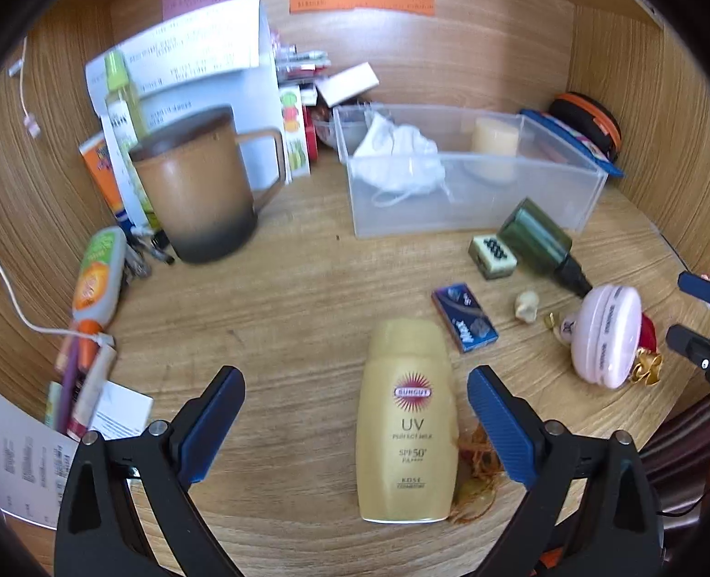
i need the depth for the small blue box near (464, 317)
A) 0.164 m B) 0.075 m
A
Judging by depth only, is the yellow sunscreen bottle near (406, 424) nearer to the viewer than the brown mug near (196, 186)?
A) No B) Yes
B
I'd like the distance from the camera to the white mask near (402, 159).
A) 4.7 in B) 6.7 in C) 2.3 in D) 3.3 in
B
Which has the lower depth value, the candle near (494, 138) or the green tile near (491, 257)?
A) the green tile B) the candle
A
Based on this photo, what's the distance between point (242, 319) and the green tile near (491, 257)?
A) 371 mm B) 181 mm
B
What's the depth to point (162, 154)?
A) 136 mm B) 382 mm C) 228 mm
A
